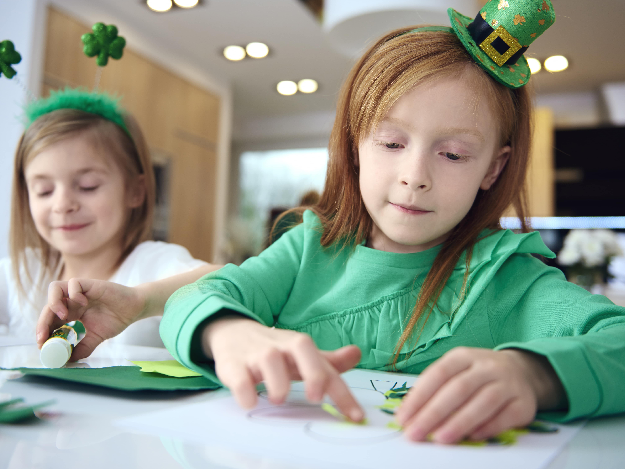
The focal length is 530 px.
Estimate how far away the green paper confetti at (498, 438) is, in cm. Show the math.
Edges: (461, 445), (527, 430)
Physical size ≈ 4.4 cm
Size in the image = √((527 − 461)² + (445 − 430)²) = 68 px
Distance from the camera = focal length × physical size ÷ size in the image = 530 × 4.4 ÷ 68 = 34.3 cm
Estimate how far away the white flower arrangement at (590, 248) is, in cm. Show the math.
Edges: (559, 252), (623, 252)
Physical size ≈ 32.6 cm
Size in the image = 623 − 559 = 64 px
Distance from the camera = focal length × physical size ÷ size in the image = 530 × 32.6 ÷ 64 = 270.0 cm
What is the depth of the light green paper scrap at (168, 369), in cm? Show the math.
Edges: (130, 361), (198, 372)
Physical size ≈ 6.6 cm
Size in the image = √((198 − 130)² + (372 − 361)²) = 69 px
Distance from the camera = focal length × physical size ÷ size in the image = 530 × 6.6 ÷ 69 = 50.7 cm
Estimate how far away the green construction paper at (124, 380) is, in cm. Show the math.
Edges: (2, 369), (218, 386)
Physical size ≈ 18.9 cm
Size in the image = √((218 − 2)² + (386 − 369)²) = 217 px
Distance from the camera = focal length × physical size ÷ size in the image = 530 × 18.9 ÷ 217 = 46.2 cm
